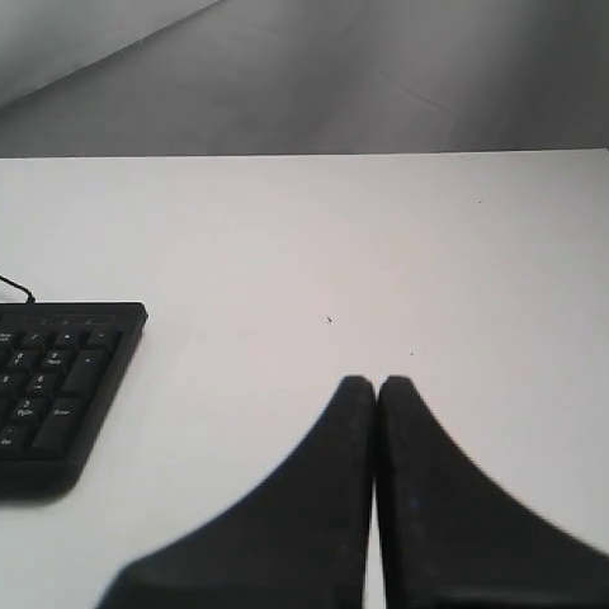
Does the end effector need a leftward or rightward shift to align with the keyboard near [43, 364]?
Left.
How far is the keyboard near [43, 364] beyond where the jaws currently end, along the gripper axis?
22.0cm.
